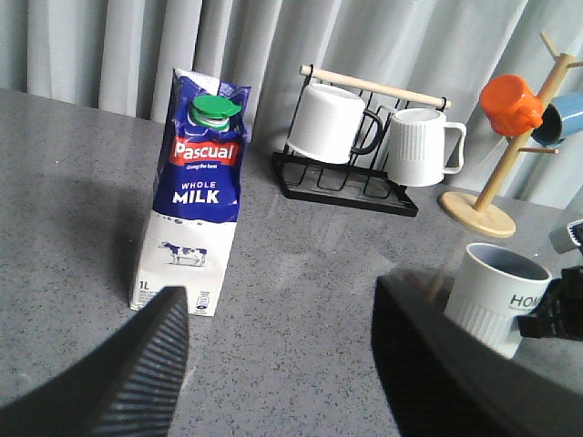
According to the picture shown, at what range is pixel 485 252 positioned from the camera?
18.34 inches

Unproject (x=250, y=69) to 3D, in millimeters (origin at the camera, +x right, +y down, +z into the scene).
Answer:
(-69, -218, 759)

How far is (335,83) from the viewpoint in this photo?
648mm

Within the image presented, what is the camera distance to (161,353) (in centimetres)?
9.4

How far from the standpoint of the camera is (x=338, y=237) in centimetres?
60.3

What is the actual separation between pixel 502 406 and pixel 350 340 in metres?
0.389

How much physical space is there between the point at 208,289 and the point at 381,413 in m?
0.178

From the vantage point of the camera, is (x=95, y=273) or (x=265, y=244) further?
(x=265, y=244)

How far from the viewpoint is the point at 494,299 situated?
1.363 feet

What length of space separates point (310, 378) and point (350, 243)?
0.242 metres

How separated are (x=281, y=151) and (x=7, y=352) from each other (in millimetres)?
554

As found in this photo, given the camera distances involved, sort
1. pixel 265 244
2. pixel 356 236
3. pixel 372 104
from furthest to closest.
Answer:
pixel 372 104
pixel 356 236
pixel 265 244

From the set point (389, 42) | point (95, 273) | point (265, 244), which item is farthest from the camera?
point (389, 42)

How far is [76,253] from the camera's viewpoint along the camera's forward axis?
43.2cm

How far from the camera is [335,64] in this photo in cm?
80.3

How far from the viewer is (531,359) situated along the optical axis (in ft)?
1.553

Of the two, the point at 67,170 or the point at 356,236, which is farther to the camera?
the point at 356,236

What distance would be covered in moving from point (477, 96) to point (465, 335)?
824 millimetres

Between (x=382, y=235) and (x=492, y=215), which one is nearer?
(x=382, y=235)

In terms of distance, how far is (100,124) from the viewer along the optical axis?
2.280 feet

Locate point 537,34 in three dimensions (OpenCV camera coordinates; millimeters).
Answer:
(439, -293, 803)

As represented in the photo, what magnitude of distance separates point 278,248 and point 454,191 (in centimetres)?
48.7

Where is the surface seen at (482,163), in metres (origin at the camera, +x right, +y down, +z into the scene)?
(0.379, -0.069, 0.893)
